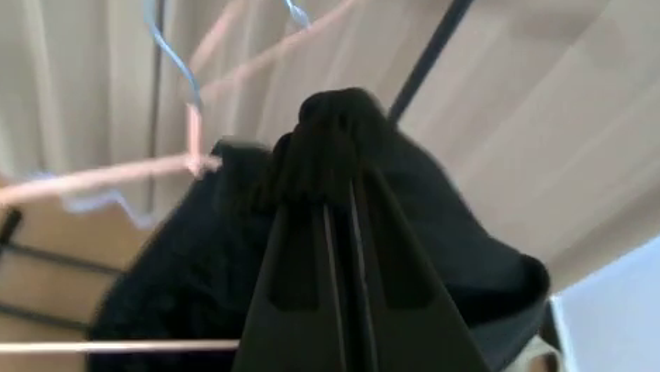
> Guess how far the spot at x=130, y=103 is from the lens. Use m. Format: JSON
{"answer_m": 1.022}
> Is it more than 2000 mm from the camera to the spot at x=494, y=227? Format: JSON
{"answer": false}
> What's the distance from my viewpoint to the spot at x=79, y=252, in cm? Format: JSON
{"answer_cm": 117.8}
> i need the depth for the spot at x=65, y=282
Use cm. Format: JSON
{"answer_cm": 112.2}
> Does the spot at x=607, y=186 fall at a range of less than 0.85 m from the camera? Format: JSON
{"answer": false}
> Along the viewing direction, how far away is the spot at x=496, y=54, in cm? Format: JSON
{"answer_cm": 87.7}
